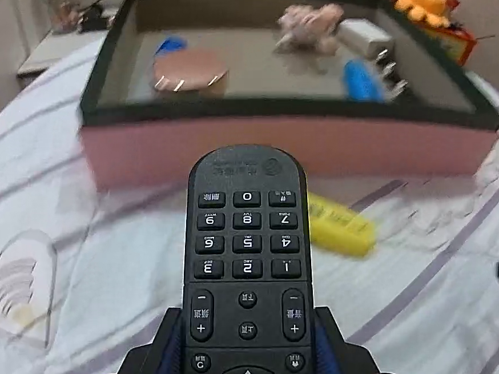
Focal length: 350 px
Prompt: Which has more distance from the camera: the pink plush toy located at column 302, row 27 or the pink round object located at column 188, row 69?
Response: The pink plush toy.

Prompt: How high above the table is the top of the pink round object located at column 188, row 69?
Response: 5.4cm.

